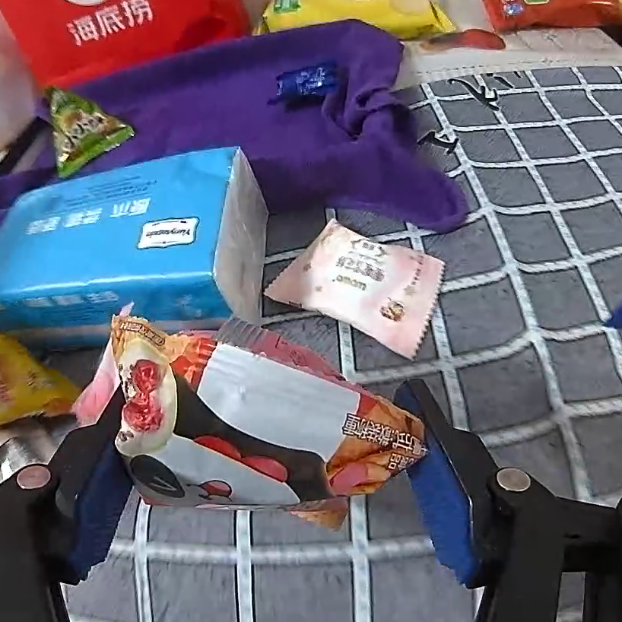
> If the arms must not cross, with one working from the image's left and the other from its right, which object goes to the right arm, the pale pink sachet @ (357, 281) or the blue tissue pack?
The pale pink sachet.
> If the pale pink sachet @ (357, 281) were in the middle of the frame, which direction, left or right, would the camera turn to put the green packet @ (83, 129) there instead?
Left.
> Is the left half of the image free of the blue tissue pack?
No.
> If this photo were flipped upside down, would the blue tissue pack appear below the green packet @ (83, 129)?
No.
